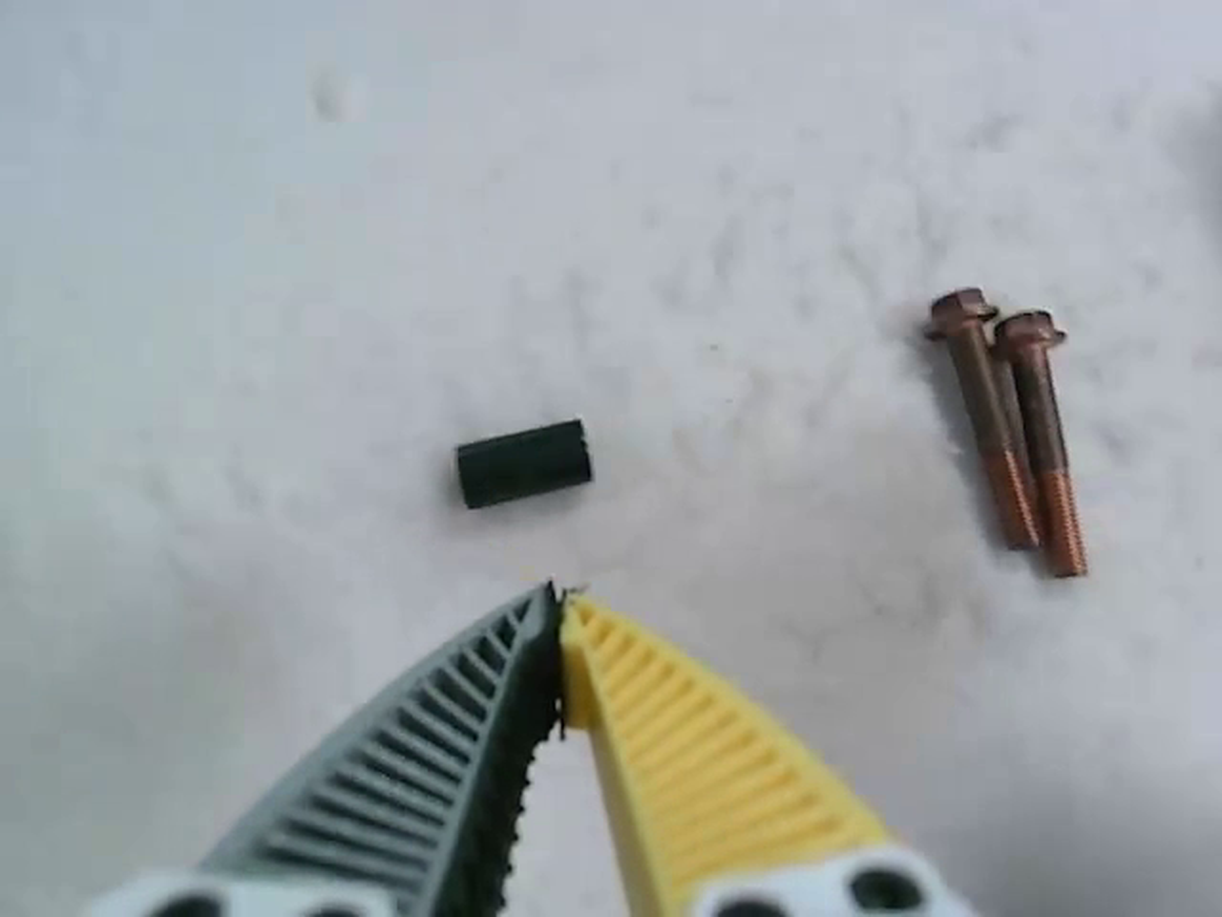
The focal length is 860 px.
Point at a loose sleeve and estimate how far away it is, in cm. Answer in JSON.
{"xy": [522, 465], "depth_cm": 25.2}
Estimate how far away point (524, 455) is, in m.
0.253
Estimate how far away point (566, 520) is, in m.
0.258
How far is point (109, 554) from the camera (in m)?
0.262
